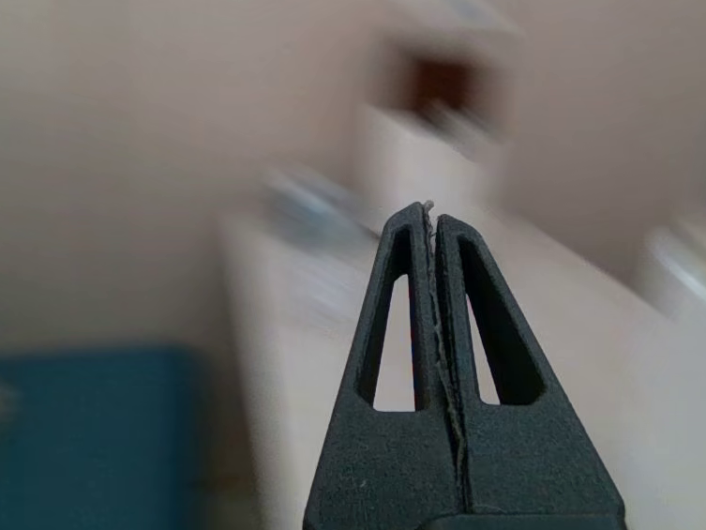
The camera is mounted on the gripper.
Say which is nearer to the lens: the spot at pixel 128,96 or the spot at pixel 215,440.
the spot at pixel 128,96

What's the distance between the spot at pixel 128,96 and the spot at pixel 215,440? Roughly is fine.
0.8 m

Checking: how far is the spot at pixel 288,138 from my camera right now? Roughly is fine.
1.3 m

Camera-wise, the spot at pixel 199,56 or the spot at pixel 570,83, which is closer?
the spot at pixel 199,56

